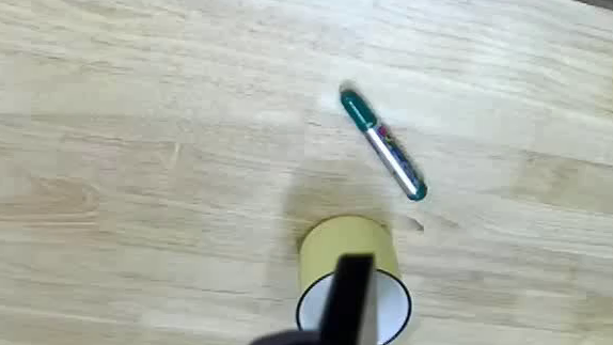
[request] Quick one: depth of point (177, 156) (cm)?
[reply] 66.8cm
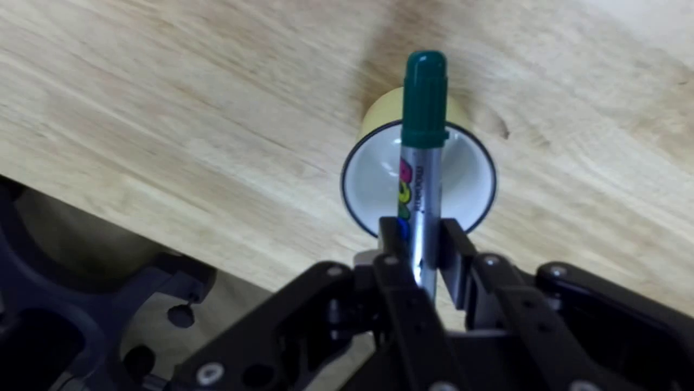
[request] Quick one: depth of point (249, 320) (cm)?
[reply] 9.7cm
